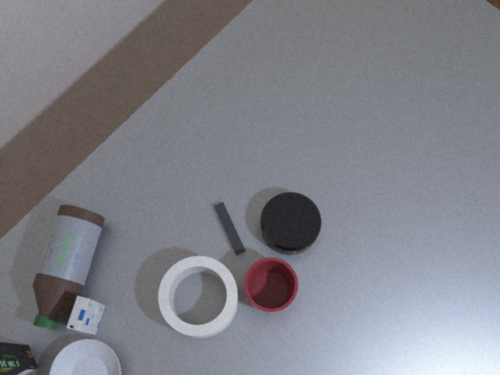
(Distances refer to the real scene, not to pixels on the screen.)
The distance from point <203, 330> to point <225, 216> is 169 millimeters.
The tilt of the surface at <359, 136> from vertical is 90 deg.
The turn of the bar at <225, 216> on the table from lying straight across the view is 65 deg.
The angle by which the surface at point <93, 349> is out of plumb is 47 deg.
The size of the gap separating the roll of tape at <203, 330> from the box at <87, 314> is 81 millimeters.
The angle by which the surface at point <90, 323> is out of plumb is 0 deg.
